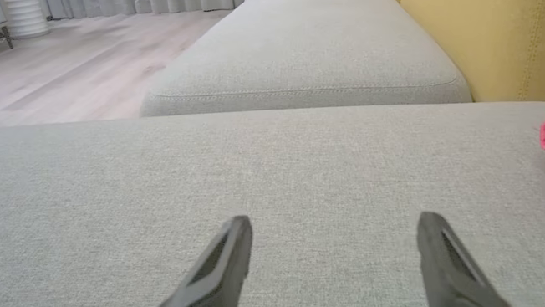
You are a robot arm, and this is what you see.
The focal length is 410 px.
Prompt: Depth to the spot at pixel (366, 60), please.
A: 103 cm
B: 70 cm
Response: B: 70 cm

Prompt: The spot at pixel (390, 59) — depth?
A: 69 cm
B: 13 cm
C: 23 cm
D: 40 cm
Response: A: 69 cm

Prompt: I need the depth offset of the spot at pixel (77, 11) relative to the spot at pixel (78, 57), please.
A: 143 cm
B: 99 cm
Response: A: 143 cm

